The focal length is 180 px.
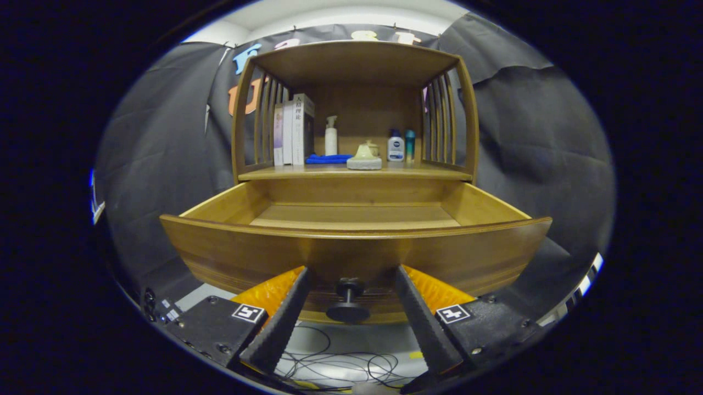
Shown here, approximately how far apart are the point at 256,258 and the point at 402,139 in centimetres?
61.8

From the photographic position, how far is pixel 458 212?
34.9cm

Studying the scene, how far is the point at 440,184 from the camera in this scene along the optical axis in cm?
42.3

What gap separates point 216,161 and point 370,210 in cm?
107.9

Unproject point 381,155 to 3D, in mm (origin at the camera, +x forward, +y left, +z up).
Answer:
(650, -95, 194)

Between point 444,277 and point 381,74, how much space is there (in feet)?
2.082

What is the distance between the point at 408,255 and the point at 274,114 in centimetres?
57.1

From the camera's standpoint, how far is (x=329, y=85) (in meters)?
0.539

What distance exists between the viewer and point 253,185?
37.1cm

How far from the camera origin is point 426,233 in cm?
12.0

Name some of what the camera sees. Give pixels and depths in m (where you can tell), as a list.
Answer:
- pale floor (351, 340)
- pale lidded dish (364, 157): 0.357 m
- square black-and-white marker (248, 314): 0.055 m
- drawer (357, 249): 0.122 m
- folded blue cloth (327, 159): 0.522 m
- white pump bottle (330, 137): 0.588 m

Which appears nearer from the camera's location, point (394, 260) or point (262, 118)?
point (394, 260)

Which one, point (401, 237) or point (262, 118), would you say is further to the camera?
point (262, 118)

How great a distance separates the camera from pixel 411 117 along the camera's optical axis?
0.594m

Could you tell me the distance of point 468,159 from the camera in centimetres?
33.7

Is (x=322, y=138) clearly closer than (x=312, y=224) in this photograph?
No

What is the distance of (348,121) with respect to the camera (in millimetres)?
605

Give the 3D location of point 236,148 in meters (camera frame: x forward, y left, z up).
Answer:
(0.318, 0.273, 0.133)
